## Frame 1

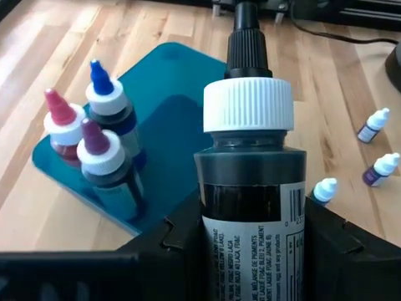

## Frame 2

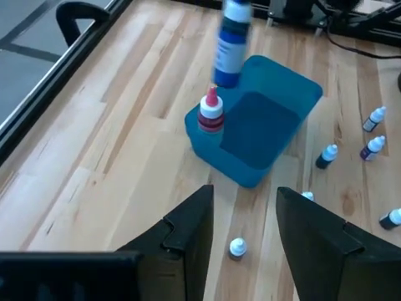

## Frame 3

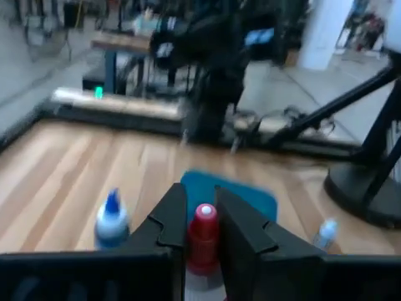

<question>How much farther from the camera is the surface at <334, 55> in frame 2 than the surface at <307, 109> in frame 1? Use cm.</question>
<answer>19.2 centimeters</answer>
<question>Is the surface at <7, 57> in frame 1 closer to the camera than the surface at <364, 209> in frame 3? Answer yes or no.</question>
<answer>yes</answer>
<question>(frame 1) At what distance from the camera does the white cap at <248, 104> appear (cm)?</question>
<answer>approx. 7.0 centimeters</answer>
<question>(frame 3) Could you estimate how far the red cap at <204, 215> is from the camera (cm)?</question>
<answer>approx. 8.6 centimeters</answer>
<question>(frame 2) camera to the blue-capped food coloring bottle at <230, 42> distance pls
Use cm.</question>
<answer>approx. 29.6 centimeters</answer>
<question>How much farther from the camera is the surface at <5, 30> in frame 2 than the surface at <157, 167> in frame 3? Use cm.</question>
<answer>141.9 centimeters</answer>
